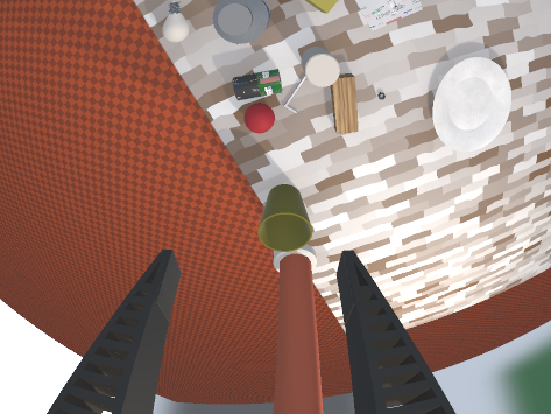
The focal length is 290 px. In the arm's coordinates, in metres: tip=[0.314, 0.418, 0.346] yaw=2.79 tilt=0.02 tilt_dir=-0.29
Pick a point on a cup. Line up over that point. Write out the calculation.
Cup: pixel (284, 226)
Going straight down, the gripper lands at: (270, 88)
Gap right in the picture: about 0.022 m
Gap up in the picture: about -0.233 m
Picture right, in the arm's axes = (cos(yaw), sin(yaw)) = (cos(2.79), sin(2.79)) = (-0.939, 0.344)
Picture up, in the arm's axes = (-sin(yaw), cos(yaw)) = (-0.344, -0.939)
Move = gap right * picture right + gap up * picture up = 0.022 * (-0.939, 0.344) + (-0.233) * (-0.344, -0.939) = (0.059, 0.226) m
New position = tip + move = (0.314, 0.418) + (0.059, 0.226) = (0.373, 0.644) m
Distance to move = sqrt(0.059^2 + 0.226^2) = 0.234 m
Lined up already (within 0.02 m)? 0.234 >= 0.02, so no
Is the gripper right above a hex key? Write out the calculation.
Hex key: pixel (292, 95)
Going straight down, the gripper lands at: (270, 88)
Gap right in the picture: about 0.030 m
Gap up in the picture: about -0.017 m
Picture right, in the arm's axes = (cos(yaw), sin(yaw)) = (cos(2.79), sin(2.79)) = (-0.939, 0.344)
Picture up, in the arm's axes = (-sin(yaw), cos(yaw)) = (-0.344, -0.939)
Move = gap right * picture right + gap up * picture up = 0.030 * (-0.939, 0.344) + (-0.017) * (-0.344, -0.939) = (-0.022, 0.026) m
New position = tip + move = (0.314, 0.418) + (-0.022, 0.026) = (0.292, 0.444) m
Distance to move = sqrt((-0.022)^2 + 0.026^2) = 0.034 m
Lined up (within 0.02 m)? 0.034 >= 0.02, so no
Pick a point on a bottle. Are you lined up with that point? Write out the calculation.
Bottle: pixel (241, 18)
Going straight down, the gripper lands at: (270, 88)
Gap right in the picture: about -0.022 m
Gap up in the picture: about 0.095 m
Picture right, in the arm's axes = (cos(yaw), sin(yaw)) = (cos(2.79), sin(2.79)) = (-0.939, 0.344)
Picture up, in the arm's axes = (-sin(yaw), cos(yaw)) = (-0.344, -0.939)
Move = gap right * picture right + gap up * picture up = -0.022 * (-0.939, 0.344) + 0.095 * (-0.344, -0.939) = (-0.012, -0.097) m
New position = tip + move = (0.314, 0.418) + (-0.012, -0.097) = (0.302, 0.321) m
Distance to move = sqrt((-0.012)^2 + (-0.097)^2) = 0.098 m
Lined up (within 0.02 m)? 0.098 >= 0.02, so no
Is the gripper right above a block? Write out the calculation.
Block: pixel (345, 104)
Going straight down, the gripper lands at: (270, 88)
Gap right in the picture: about 0.101 m
Gap up in the picture: about -0.023 m
Picture right, in the arm's axes = (cos(yaw), sin(yaw)) = (cos(2.79), sin(2.79)) = (-0.939, 0.344)
Picture up, in the arm's axes = (-sin(yaw), cos(yaw)) = (-0.344, -0.939)
Move = gap right * picture right + gap up * picture up = 0.101 * (-0.939, 0.344) + (-0.023) * (-0.344, -0.939) = (-0.087, 0.056) m
New position = tip + move = (0.314, 0.418) + (-0.087, 0.056) = (0.227, 0.474) m
Distance to move = sqrt((-0.087)^2 + 0.056^2) = 0.103 m
Lined up (within 0.02 m)? 0.103 >= 0.02, so no
